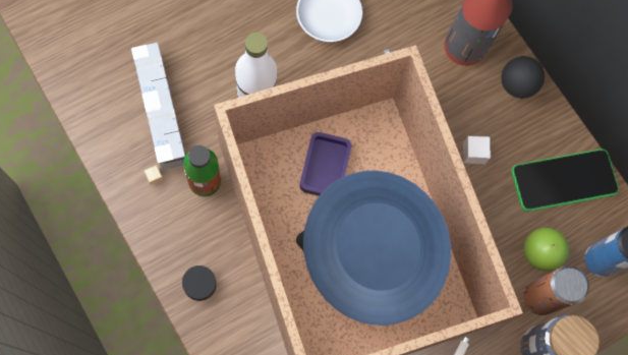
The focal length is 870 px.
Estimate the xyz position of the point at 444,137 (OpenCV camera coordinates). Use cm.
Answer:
(18.0, -5.5, 120.6)

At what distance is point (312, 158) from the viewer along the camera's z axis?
1358 millimetres

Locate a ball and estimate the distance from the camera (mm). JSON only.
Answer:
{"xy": [522, 76], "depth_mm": 1356}

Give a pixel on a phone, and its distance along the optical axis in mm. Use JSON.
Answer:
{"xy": [564, 180], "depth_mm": 1372}

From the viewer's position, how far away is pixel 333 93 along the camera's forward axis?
1.280 metres

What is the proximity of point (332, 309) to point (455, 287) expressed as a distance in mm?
190

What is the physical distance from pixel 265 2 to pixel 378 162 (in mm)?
329

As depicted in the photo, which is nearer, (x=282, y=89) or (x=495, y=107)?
(x=282, y=89)

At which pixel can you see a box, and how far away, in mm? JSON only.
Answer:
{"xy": [159, 106], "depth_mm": 1322}

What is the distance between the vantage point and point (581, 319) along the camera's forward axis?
1178 mm

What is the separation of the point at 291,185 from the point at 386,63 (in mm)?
248

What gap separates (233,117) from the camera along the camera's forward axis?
1236 mm

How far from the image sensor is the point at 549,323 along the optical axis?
1.200 meters

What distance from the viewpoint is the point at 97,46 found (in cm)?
139.4

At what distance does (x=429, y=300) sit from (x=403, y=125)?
1.051 feet

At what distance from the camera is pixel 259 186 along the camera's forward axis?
134.3 centimetres

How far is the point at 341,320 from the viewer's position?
1.294 m

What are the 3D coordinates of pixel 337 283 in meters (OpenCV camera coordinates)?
(0.034, 0.152, 1.248)

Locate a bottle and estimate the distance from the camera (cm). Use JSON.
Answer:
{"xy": [202, 171], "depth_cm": 123.2}
